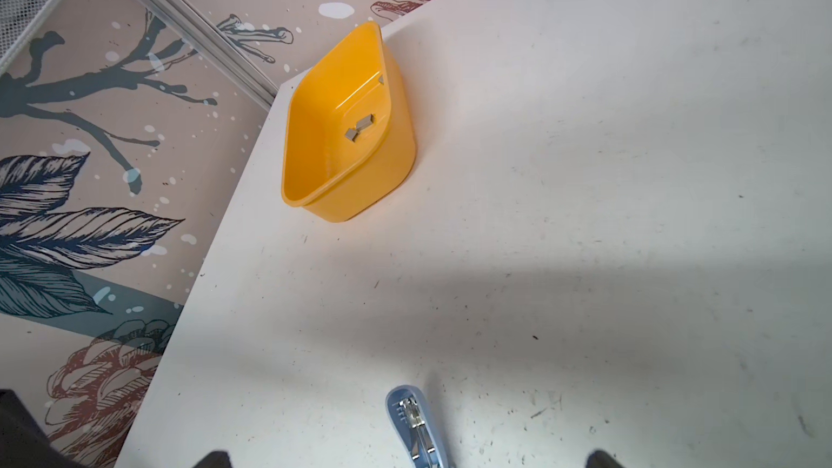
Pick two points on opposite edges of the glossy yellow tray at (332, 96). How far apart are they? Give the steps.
Real size ≈ 25.2 cm
Opposite edges: (343, 220), (362, 25)
Size in pixels = √((362 − 343)² + (220 − 25)²) = 196 px
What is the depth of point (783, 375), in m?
0.178
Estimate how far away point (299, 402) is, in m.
0.365
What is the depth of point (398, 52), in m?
0.528
